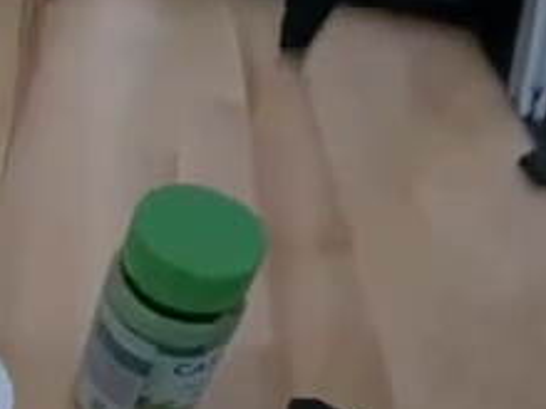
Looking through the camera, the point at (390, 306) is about 42 cm away.
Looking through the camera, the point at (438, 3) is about 69 cm away.
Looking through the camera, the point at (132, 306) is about 26 cm away.
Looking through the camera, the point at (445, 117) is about 58 cm away.
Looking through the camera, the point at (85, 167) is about 42 cm away.
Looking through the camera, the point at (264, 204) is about 45 cm away.
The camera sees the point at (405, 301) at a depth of 43 cm.
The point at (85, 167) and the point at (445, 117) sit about 27 cm from each other.
